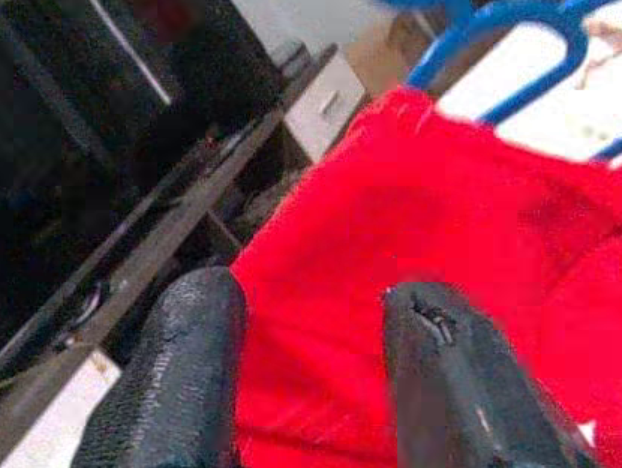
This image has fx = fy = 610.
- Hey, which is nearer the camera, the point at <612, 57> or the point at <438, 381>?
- The point at <438, 381>
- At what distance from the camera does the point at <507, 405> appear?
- 2.6 inches
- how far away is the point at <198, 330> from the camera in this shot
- 2.9 inches
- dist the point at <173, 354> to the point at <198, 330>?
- 0.2 inches
